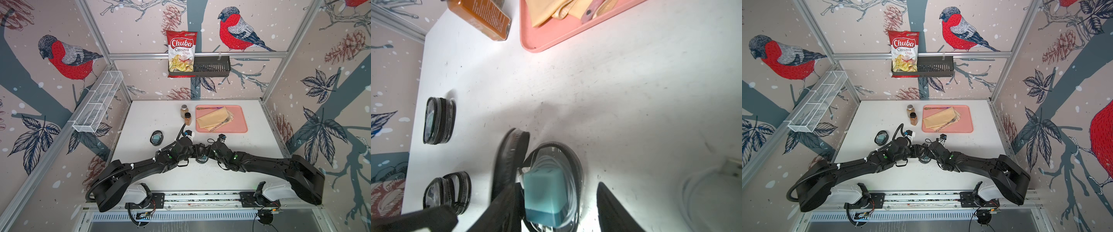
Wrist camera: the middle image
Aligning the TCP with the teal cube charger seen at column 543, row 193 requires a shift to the left.
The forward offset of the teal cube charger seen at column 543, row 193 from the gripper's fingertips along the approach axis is 0.019 m.
